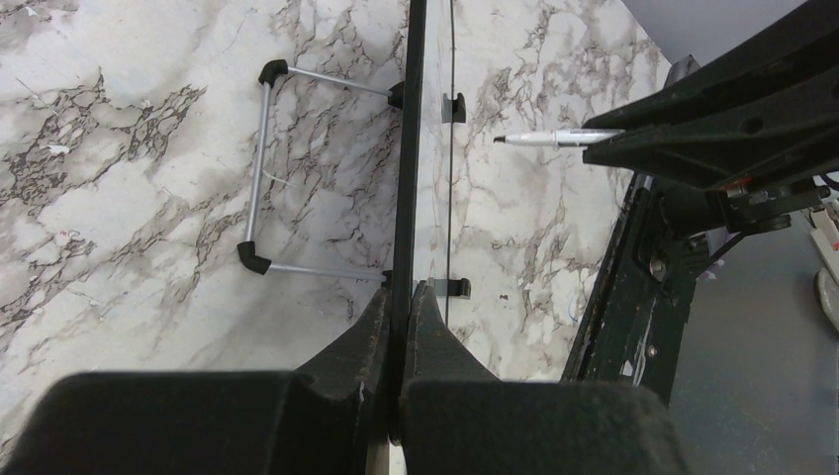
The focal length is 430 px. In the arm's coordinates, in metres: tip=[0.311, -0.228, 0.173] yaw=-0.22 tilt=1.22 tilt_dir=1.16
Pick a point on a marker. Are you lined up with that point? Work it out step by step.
Marker: pixel (569, 138)
Going straight down, the gripper lands at: (297, 334)
Gap right in the image: about 0.114 m
Gap up in the image: about 0.104 m
Image right, in the arm's axes = (cos(yaw), sin(yaw)) = (cos(-0.22), sin(-0.22)) = (0.976, -0.218)
Image up, in the arm's axes = (-sin(yaw), cos(yaw)) = (0.218, 0.976)
Move = gap right * image right + gap up * image up = 0.114 * (0.976, -0.218) + 0.104 * (0.218, 0.976) = (0.134, 0.077) m
Goal = tip + move = (0.311, -0.228) + (0.134, 0.077) = (0.445, -0.151) m
Distance to move = sqrt(0.134^2 + 0.077^2) = 0.155 m
Lined up (within 0.02 m)? 0.155 >= 0.02, so no
